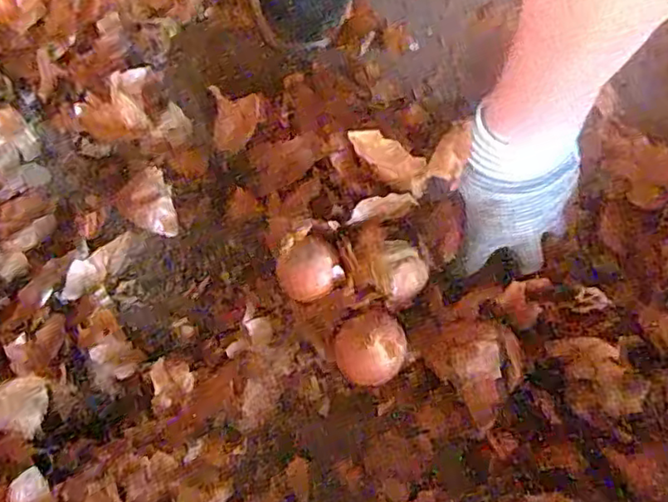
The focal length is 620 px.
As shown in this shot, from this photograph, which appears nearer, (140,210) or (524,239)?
(524,239)

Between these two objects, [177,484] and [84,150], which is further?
[84,150]

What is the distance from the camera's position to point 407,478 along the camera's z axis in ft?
1.69

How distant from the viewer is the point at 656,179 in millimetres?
551

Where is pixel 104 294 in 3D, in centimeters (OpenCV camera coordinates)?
(-20.0, 3.8, 53.2)

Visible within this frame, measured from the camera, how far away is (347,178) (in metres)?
0.53

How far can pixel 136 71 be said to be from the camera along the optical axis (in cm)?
57.4

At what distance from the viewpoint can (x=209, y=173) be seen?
57.1 cm

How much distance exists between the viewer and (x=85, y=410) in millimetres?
501

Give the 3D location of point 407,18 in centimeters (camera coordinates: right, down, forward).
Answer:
(7.0, -22.4, 60.6)

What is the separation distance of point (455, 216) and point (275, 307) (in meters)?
0.17

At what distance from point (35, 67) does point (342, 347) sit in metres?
0.38

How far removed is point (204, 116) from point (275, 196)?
10.9cm

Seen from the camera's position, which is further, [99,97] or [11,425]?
[99,97]

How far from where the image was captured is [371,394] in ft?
1.73

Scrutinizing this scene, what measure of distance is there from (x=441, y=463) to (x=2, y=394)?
1.179ft

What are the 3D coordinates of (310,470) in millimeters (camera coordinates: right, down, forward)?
(-20, 183, 518)

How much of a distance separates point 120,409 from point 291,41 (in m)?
0.37

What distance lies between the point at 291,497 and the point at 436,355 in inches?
6.63

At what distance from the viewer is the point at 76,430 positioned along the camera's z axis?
495 millimetres

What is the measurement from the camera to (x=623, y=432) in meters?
0.48
